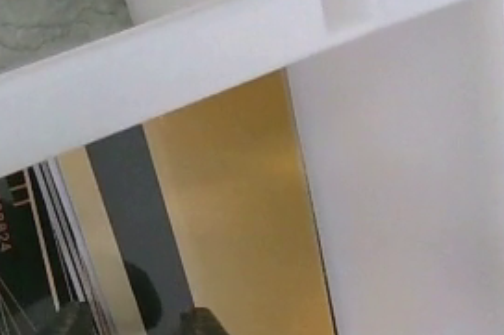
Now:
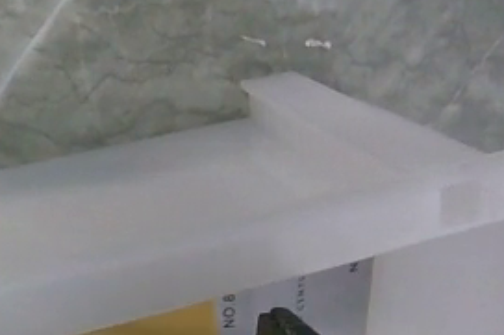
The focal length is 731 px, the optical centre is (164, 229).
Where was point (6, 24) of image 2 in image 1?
out of view
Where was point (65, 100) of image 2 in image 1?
out of view
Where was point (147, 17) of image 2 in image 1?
out of view
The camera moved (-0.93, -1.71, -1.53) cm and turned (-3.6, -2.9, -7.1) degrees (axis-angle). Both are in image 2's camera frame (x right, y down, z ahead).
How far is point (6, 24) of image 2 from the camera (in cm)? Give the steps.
In image 1: out of view, so can't triangulate
Depth by eye ≈ 15.8 cm
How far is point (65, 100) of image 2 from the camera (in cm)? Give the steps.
In image 1: out of view, so can't triangulate
Depth by eye ≈ 16.8 cm
